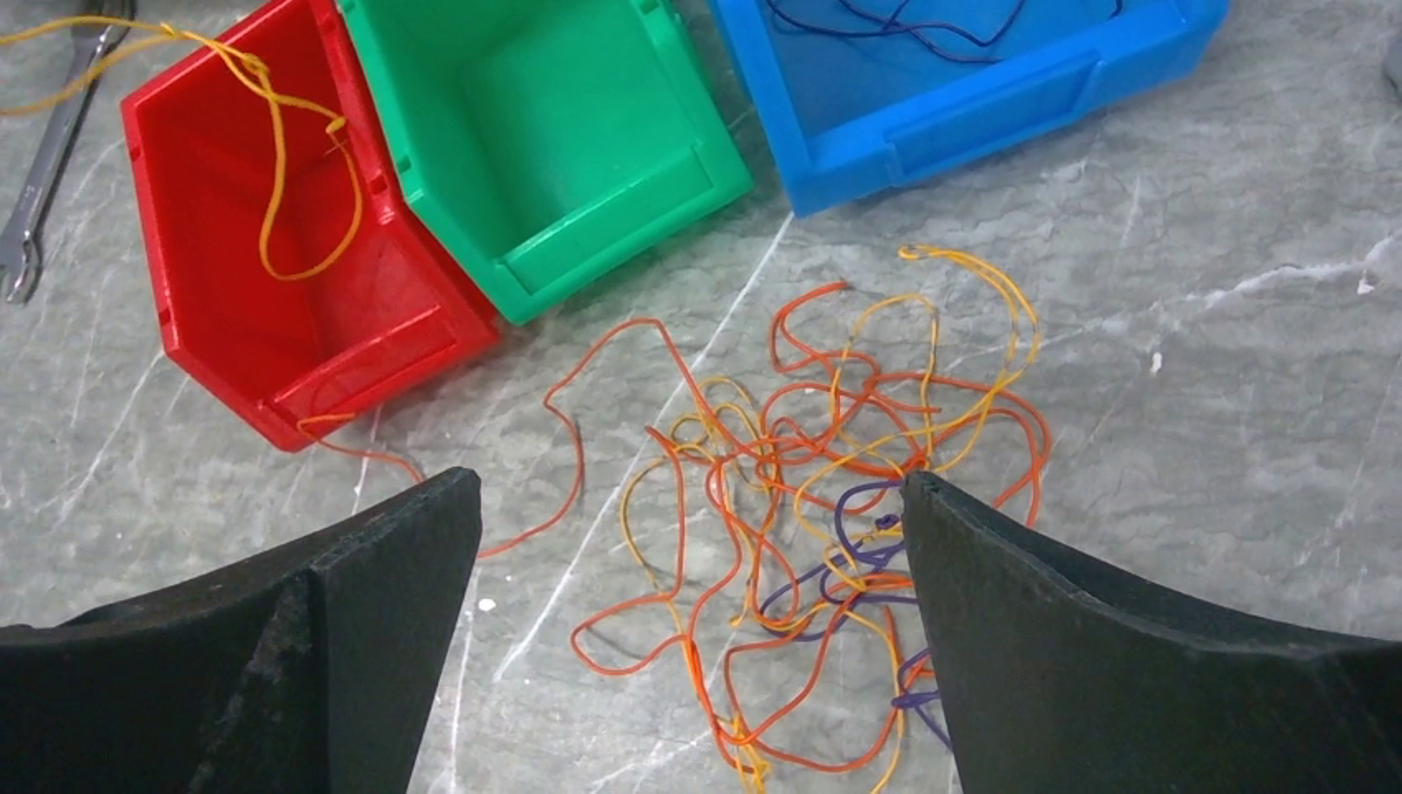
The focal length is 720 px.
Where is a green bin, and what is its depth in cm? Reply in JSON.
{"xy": [562, 148], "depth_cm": 35.4}
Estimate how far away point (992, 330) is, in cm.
28.4
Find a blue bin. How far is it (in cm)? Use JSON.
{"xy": [883, 114], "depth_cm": 25.4}
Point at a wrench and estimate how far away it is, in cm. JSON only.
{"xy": [95, 37], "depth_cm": 47.4}
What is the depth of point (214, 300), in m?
0.321
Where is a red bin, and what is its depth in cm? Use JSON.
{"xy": [405, 323], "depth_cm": 30.7}
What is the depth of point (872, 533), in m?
0.280
